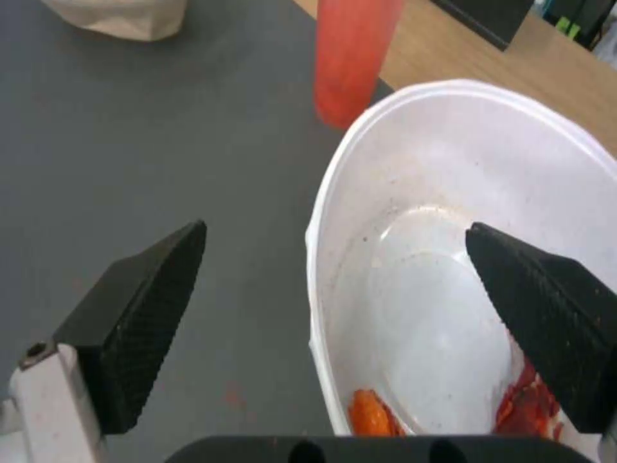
Query: Between the spot at pixel [128, 326] and the spot at pixel [291, 235], which is further from where the shot was taken?
Result: spot at pixel [291, 235]
Query: I want to know how far the spot at pixel [271, 280] is from the camera. In mm, please. Just the number.
Result: 243
Query: Less than 400 mm between the lens and the spot at pixel [566, 198]?
Result: yep
